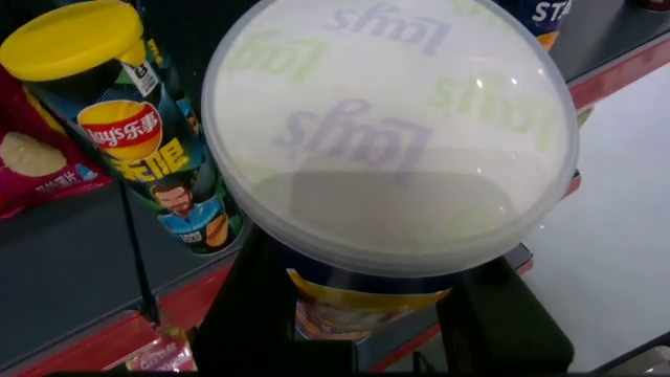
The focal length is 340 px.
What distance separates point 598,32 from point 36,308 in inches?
29.37

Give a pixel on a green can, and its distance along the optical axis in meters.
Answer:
[157, 157], 0.210 meters

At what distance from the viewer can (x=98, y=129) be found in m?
0.183

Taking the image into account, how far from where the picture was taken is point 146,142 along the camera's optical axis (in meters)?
0.199

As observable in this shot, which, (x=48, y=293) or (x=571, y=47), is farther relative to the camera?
(x=571, y=47)

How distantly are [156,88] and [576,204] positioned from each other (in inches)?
62.43

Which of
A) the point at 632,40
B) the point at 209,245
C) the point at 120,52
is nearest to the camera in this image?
the point at 120,52

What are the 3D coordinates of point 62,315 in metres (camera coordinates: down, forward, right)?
(0.107, 0.303, -0.242)

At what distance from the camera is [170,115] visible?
204 millimetres

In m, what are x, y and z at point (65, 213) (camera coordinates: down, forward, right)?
(0.019, 0.371, -0.294)

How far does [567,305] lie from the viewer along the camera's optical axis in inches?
45.34

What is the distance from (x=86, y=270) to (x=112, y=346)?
0.081 metres

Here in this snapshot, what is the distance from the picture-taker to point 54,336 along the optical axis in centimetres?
29.2

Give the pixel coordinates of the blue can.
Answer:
(387, 147)

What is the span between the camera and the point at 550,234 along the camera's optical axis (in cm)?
129.4

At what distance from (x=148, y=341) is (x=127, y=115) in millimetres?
222

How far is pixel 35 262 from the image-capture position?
339 millimetres

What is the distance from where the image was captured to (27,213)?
1.233ft

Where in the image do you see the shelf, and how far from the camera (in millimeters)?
[63, 261], 336 millimeters

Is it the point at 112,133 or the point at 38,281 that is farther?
the point at 38,281
